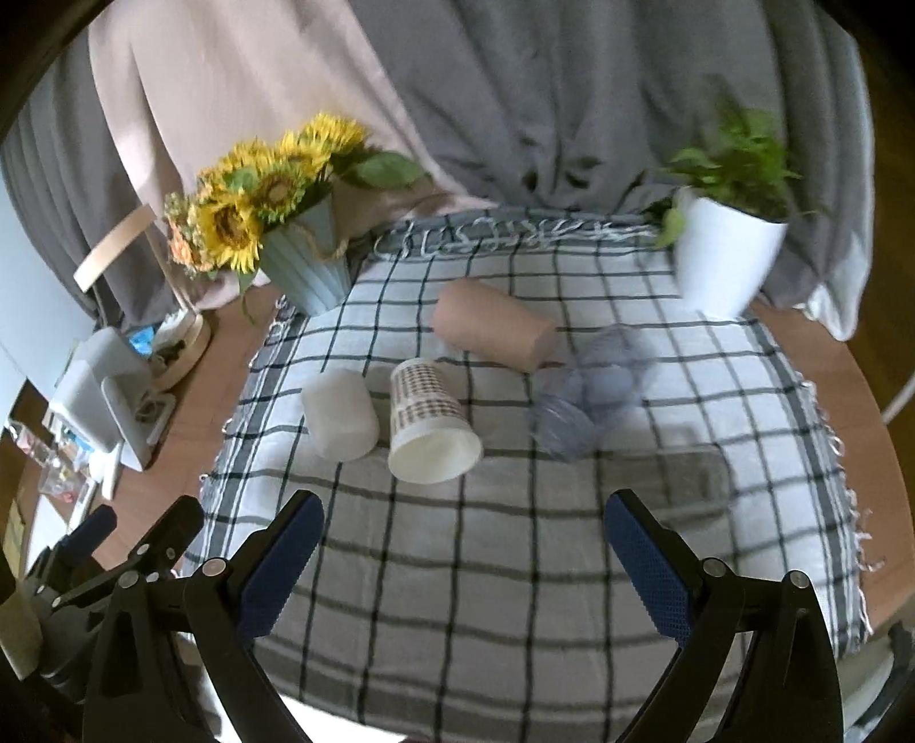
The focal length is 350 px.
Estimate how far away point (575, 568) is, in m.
0.229
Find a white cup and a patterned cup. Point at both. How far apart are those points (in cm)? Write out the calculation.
White cup: at (341, 419), depth ~ 28.3 cm
Patterned cup: at (433, 442), depth ~ 25.9 cm
Gap in the image plane ~ 8.1 cm
Depth gap = 28.3 - 25.9 = 2.4 cm
Straight-line distance = sqrt(gap in the image plane**2 + depth gap**2) = sqrt(8.1**2 + 2.4**2) = 8.4 cm
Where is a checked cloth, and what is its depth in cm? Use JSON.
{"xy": [474, 607], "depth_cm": 22.4}
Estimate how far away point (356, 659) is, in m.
0.206
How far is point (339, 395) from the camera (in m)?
0.292
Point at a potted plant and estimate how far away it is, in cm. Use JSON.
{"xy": [258, 210], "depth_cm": 27.4}
